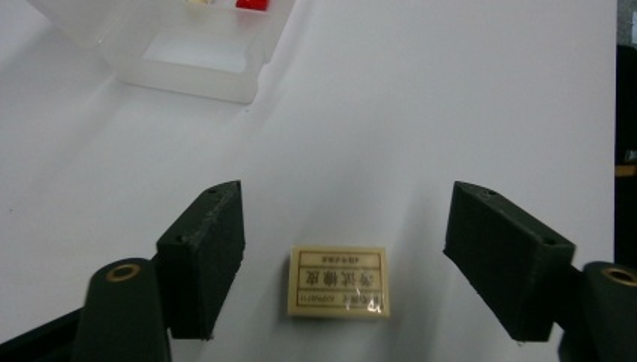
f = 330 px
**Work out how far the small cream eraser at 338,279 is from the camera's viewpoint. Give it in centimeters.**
10.8 cm.

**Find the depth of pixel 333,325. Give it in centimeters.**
11.4 cm.

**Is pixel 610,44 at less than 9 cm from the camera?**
No.

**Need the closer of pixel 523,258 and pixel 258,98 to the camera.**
Pixel 523,258.

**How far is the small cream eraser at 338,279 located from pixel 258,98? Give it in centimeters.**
9.7 cm.

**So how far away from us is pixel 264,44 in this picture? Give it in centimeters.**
16.9 cm.

